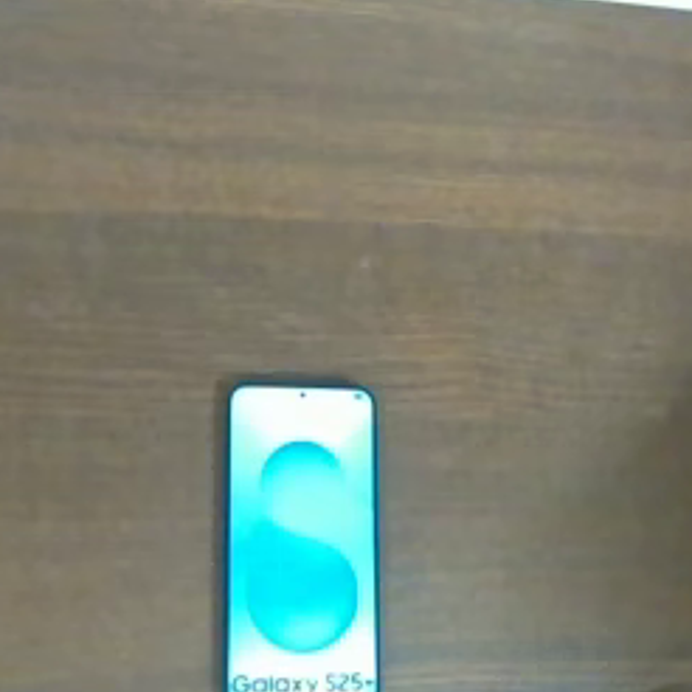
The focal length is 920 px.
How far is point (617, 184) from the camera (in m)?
0.53
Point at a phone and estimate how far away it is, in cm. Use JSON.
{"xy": [305, 651], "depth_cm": 43.9}
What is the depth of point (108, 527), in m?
0.44
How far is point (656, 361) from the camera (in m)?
0.51
